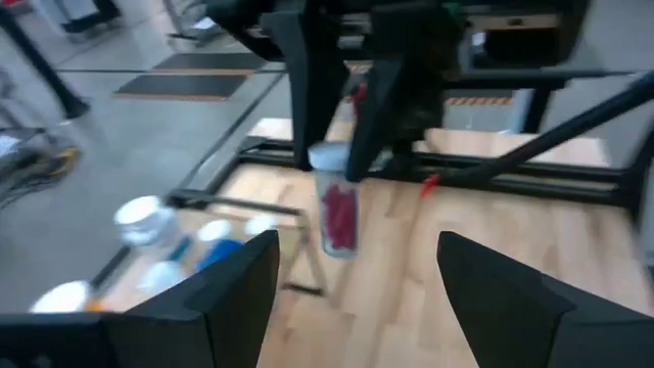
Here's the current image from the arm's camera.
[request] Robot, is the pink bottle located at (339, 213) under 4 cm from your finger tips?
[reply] no
